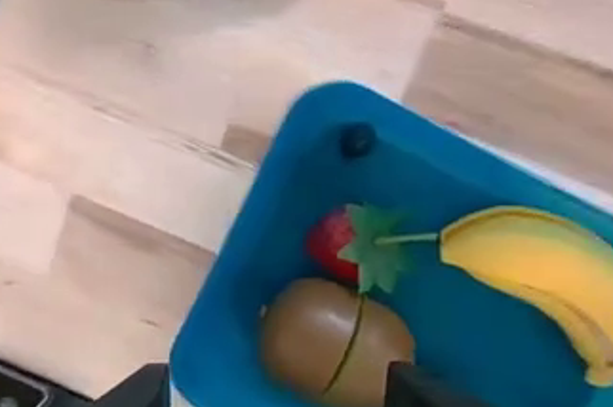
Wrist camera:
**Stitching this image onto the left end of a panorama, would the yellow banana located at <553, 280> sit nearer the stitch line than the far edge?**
Yes

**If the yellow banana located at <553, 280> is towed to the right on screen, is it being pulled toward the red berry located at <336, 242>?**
No

